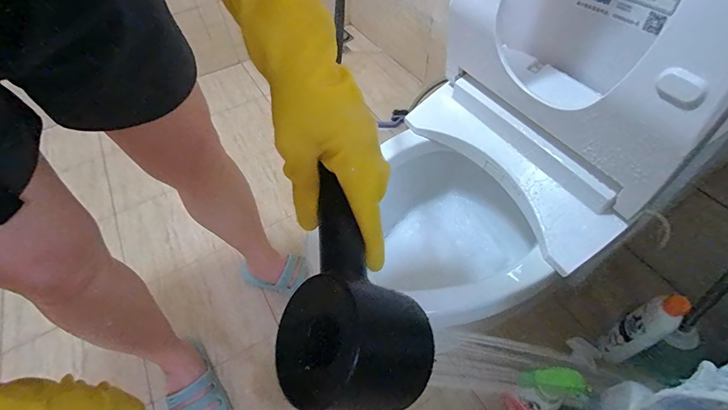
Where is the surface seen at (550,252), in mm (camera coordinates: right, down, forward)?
(261, 67, 519)

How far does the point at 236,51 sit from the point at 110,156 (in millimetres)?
645

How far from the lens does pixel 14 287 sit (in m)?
0.439

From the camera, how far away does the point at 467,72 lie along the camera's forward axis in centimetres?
62.7

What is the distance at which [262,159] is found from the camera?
1227 millimetres

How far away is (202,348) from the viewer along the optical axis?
2.820ft

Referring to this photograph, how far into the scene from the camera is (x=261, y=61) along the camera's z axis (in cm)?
27.5

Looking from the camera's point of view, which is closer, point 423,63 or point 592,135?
point 592,135

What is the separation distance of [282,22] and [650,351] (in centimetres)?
91.4

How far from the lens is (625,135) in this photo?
0.423 m

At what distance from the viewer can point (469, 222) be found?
0.746 meters

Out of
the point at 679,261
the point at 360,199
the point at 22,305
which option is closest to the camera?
the point at 360,199

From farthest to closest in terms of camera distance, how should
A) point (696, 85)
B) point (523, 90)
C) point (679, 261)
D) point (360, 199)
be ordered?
point (679, 261)
point (523, 90)
point (696, 85)
point (360, 199)

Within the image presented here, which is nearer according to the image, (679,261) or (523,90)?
(523,90)

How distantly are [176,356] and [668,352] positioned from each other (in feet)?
3.310

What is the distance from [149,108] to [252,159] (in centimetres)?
72.3

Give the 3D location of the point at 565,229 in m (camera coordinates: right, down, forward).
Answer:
(0.283, 0.035, 0.518)

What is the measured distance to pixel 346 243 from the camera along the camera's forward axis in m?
0.269

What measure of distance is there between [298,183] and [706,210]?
2.936 ft

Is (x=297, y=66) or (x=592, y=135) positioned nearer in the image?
(x=297, y=66)

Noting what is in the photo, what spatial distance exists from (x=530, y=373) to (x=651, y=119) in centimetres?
42.6

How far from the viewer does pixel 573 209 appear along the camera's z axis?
52.5 cm

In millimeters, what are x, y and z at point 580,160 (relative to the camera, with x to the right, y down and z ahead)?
(299, -62, 510)
